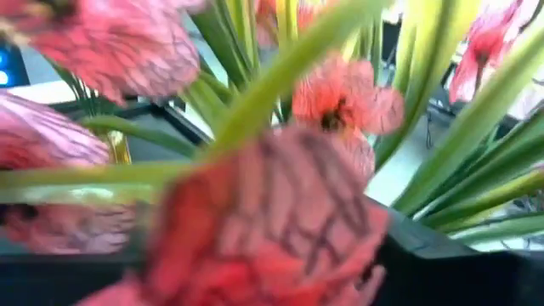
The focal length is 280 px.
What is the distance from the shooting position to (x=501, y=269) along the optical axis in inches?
1.56

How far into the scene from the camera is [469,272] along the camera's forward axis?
0.144ft

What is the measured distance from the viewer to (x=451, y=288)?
4.7 cm

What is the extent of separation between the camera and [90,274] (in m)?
0.035

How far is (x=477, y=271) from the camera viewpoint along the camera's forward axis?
0.043m
